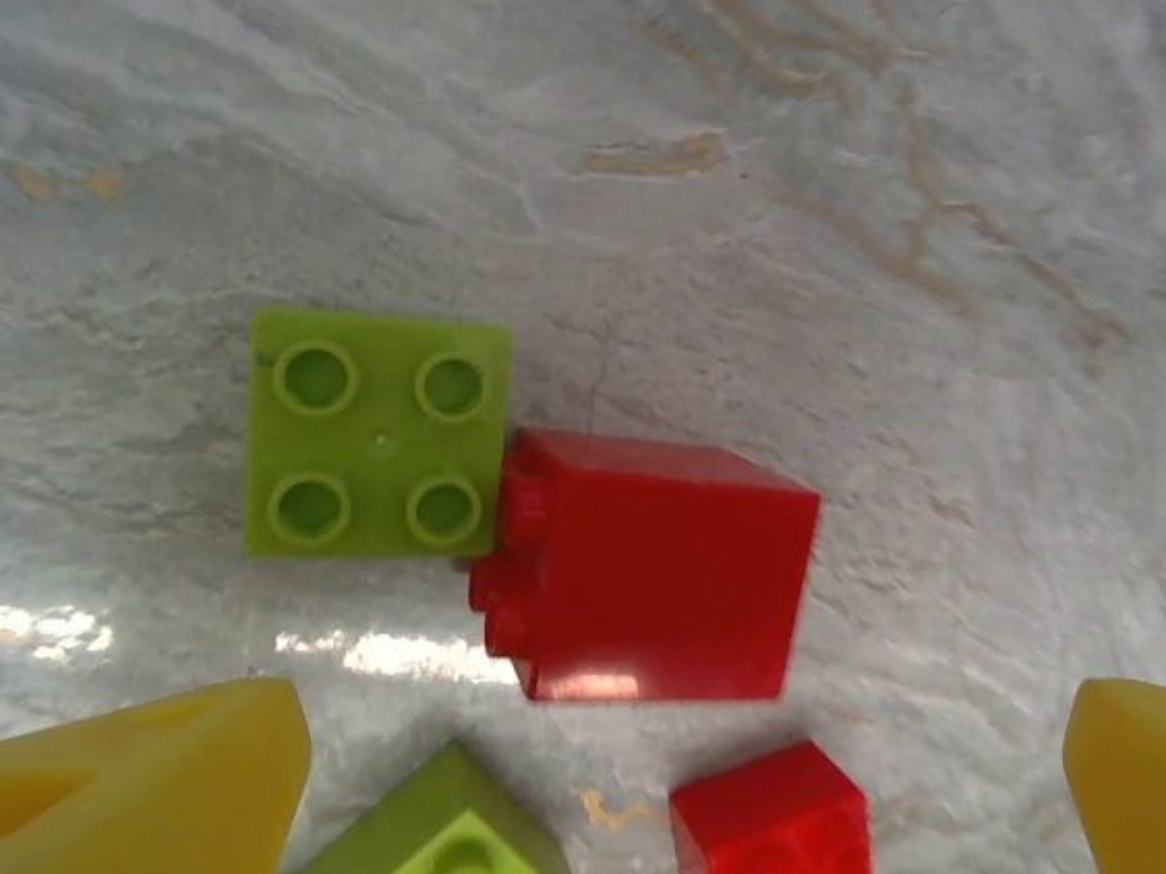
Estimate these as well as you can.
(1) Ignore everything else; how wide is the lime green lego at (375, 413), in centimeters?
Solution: About 3.1cm.
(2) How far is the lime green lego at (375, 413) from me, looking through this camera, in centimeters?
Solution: About 10.4cm.
